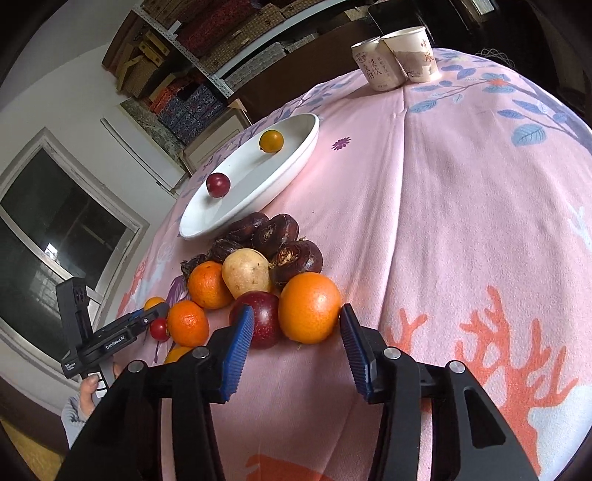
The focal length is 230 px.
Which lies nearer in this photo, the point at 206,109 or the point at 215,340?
the point at 215,340

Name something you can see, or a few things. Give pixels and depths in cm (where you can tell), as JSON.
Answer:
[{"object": "paper cup", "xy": [411, 52]}, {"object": "potato", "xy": [246, 275], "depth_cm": 15.5}, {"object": "plate", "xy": [296, 163], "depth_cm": 22.0}, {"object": "orange", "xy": [310, 312], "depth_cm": 11.0}, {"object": "dark red plum", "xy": [259, 322], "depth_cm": 12.5}, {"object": "small red tomato", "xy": [160, 329], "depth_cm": 22.6}]

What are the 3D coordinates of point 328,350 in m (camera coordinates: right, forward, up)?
(0.017, 0.120, -0.056)

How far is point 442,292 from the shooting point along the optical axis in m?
0.099

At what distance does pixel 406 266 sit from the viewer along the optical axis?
0.394ft

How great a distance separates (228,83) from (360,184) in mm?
1337

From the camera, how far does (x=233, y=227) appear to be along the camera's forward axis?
0.700 ft

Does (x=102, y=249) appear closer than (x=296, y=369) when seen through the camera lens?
No

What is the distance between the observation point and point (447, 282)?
100 mm

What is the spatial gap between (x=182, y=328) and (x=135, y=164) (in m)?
1.557

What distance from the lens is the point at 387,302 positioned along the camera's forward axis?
115 millimetres

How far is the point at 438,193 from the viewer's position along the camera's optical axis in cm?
13.1

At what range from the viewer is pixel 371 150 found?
0.205 meters

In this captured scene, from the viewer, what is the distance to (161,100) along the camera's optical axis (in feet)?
3.764

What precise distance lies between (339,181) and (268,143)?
173 mm

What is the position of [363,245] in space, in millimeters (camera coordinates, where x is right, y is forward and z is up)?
(44, 149, 5)

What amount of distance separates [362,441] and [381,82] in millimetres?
411

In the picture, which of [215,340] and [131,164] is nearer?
[215,340]
